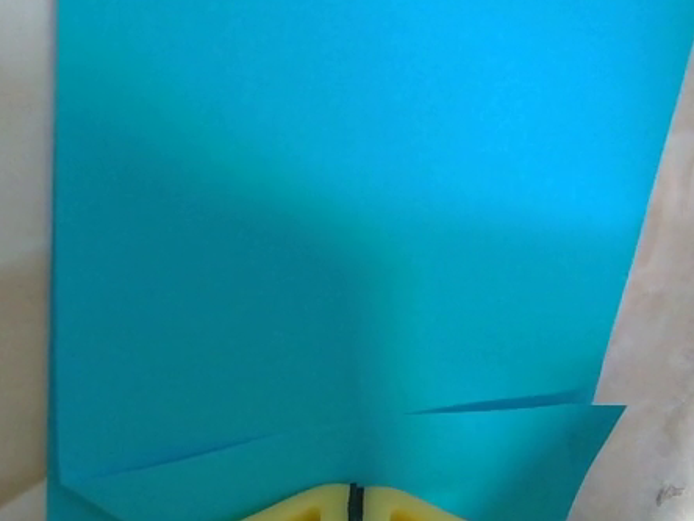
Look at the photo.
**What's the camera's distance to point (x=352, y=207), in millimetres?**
Around 80 millimetres.

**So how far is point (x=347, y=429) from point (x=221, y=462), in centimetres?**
Around 2 centimetres.

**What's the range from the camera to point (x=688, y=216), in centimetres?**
Around 13 centimetres.

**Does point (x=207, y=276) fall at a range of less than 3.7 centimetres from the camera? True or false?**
False.

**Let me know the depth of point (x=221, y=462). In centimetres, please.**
Around 8 centimetres.

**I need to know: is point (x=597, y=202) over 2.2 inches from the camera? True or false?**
True.

